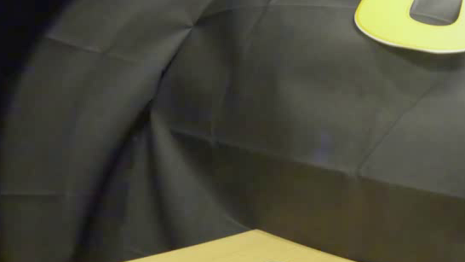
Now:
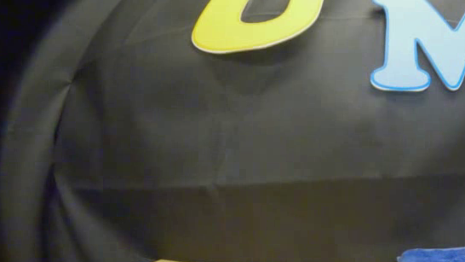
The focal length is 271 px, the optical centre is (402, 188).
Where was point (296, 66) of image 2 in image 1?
[460, 79]
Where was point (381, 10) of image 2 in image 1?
out of view
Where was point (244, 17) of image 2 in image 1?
[412, 14]
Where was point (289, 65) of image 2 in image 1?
[453, 76]
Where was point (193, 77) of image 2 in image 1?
[354, 60]
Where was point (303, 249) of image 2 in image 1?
[422, 258]
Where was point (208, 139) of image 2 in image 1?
[358, 128]
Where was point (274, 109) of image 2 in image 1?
[436, 118]
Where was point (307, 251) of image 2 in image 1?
[425, 260]
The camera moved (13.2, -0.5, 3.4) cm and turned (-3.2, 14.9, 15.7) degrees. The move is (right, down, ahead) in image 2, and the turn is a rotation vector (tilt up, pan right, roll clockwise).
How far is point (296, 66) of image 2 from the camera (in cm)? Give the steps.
Match in image 1: (460, 79)
Lens distortion: too large to triangulate
Depth ≈ 46.6 cm
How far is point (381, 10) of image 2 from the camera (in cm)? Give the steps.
Match in image 1: out of view, so can't triangulate
Depth ≈ 50.5 cm
